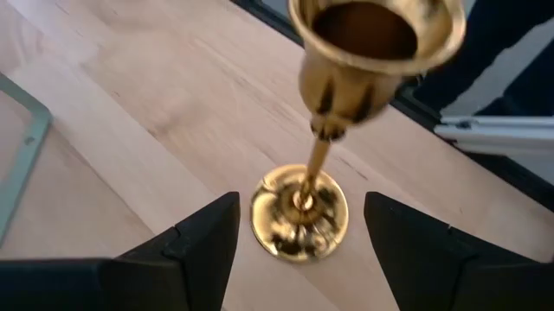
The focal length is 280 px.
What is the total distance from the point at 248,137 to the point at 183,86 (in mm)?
76

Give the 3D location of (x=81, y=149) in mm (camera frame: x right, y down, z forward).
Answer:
(-152, -7, 214)

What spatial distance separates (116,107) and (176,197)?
9.7cm

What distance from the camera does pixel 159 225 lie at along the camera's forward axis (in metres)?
0.19

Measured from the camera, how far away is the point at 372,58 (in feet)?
0.22

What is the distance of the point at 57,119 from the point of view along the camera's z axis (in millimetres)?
224

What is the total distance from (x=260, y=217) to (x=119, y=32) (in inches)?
8.86

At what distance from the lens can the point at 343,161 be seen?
0.22m

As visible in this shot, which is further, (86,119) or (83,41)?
(83,41)

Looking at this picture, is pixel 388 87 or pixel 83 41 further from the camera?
pixel 83 41

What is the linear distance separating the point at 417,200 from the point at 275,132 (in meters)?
0.12

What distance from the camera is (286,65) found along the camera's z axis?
0.838 feet

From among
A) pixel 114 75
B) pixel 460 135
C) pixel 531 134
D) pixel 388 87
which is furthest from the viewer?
pixel 114 75

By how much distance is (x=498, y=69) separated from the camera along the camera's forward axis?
261 mm

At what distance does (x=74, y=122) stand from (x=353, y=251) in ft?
0.78

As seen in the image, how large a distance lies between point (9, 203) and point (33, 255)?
0.04 m

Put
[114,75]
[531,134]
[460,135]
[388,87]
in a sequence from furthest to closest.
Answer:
[114,75], [460,135], [531,134], [388,87]

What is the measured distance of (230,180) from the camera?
208 millimetres

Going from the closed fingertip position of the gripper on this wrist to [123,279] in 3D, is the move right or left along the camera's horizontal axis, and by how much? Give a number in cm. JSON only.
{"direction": "left", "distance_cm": 3.3}

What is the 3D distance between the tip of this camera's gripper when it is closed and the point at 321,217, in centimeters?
8.7

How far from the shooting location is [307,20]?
5.9 centimetres

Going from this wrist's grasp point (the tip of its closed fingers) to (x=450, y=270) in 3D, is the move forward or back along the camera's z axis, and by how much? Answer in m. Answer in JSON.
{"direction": "back", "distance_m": 0.049}

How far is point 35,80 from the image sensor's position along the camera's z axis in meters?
0.24

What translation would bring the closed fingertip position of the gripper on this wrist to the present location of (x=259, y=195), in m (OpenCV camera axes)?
(-0.024, 0.008, 0.090)

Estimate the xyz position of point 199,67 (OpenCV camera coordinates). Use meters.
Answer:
(-0.072, -0.081, 0.251)

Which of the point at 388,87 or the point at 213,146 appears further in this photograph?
the point at 213,146

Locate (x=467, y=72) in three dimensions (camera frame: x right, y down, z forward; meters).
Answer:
(0.172, -0.079, 0.255)
